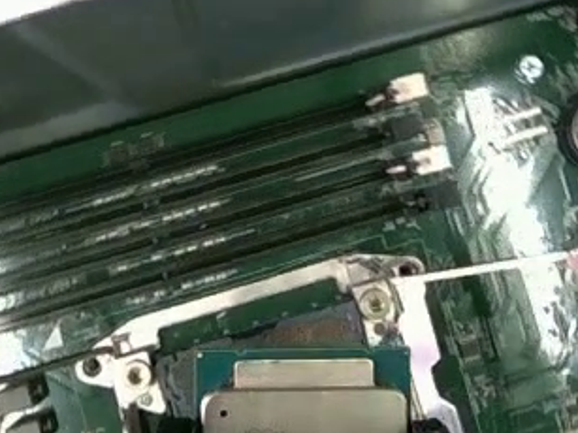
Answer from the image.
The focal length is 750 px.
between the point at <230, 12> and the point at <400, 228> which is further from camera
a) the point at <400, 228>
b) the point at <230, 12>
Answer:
a
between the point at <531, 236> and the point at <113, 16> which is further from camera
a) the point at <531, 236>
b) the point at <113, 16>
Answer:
a
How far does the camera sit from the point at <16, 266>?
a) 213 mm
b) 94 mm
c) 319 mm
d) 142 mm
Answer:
a
